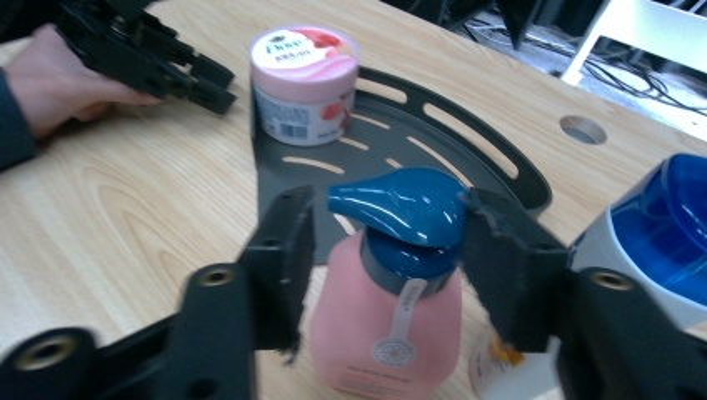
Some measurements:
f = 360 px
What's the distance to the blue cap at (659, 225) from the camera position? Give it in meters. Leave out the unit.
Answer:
0.10
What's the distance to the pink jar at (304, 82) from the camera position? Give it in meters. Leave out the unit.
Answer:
0.28
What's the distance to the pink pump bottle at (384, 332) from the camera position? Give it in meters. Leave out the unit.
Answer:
0.14
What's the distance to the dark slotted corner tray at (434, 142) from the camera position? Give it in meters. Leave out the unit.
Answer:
0.36
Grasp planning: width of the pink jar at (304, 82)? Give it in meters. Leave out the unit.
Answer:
0.09
